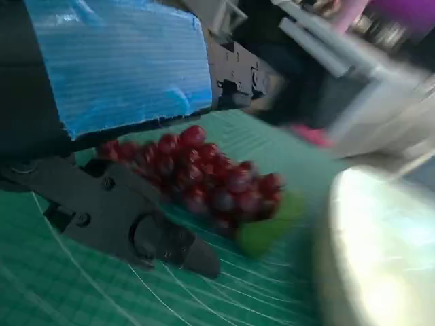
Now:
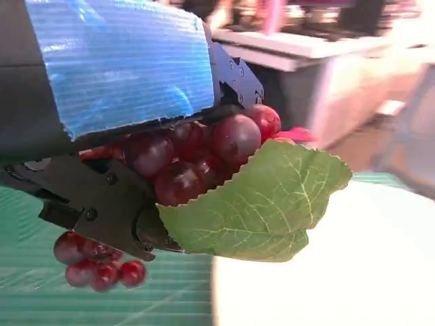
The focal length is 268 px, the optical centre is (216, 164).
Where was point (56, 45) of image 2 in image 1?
moved
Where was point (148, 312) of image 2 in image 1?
hidden
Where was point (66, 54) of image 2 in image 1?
moved
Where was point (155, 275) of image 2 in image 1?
hidden
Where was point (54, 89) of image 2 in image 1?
on the gripper
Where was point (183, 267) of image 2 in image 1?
hidden
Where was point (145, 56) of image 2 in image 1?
moved
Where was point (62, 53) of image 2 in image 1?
moved
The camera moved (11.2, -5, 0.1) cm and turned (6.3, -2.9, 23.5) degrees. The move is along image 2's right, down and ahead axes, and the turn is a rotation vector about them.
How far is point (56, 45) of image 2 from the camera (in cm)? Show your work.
Match in image 1: it moved, so can't triangulate
Depth ~ 5.0 cm
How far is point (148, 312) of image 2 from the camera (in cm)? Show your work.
Match in image 1: hidden, so can't triangulate
Depth ~ 22.7 cm
